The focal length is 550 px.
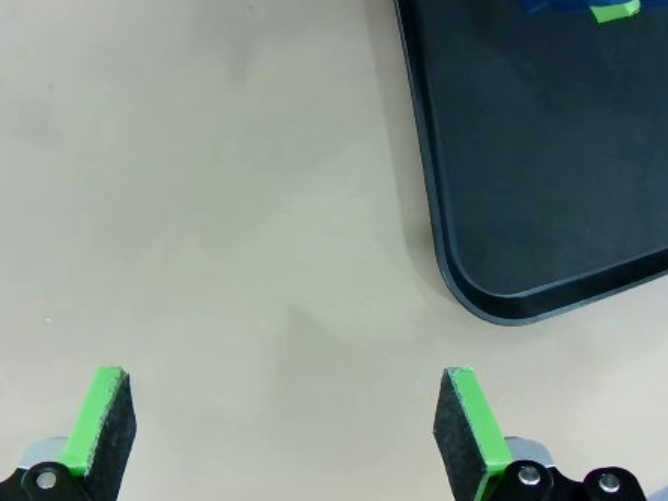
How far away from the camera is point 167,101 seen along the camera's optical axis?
268 mm

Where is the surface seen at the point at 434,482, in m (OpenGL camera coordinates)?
(0.070, -0.159, -0.348)

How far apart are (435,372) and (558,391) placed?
0.338 ft

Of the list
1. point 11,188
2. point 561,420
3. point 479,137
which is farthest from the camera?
point 561,420

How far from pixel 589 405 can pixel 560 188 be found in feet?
0.55

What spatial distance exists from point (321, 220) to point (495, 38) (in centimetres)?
14.9

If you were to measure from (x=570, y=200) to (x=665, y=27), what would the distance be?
0.511ft

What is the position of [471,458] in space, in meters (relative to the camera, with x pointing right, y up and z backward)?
(0.030, -0.044, -0.108)

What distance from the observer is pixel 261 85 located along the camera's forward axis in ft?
0.91

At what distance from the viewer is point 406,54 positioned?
281 mm

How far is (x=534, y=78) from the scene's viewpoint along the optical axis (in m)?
0.30

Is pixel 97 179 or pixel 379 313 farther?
pixel 379 313

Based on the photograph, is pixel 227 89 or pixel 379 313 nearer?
pixel 227 89

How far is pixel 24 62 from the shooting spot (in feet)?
0.81

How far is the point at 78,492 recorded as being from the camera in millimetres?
78

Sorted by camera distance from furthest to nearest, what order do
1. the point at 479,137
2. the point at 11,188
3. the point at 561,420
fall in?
the point at 561,420 > the point at 479,137 > the point at 11,188

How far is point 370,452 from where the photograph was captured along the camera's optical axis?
0.33 metres

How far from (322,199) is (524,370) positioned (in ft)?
0.59

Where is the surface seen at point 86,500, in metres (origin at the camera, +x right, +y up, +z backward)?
(-0.040, -0.042, -0.077)

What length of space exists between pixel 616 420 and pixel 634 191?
17.9 cm

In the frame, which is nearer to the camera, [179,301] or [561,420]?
[179,301]

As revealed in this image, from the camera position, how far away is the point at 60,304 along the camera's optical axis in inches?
10.86

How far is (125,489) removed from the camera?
0.998 ft
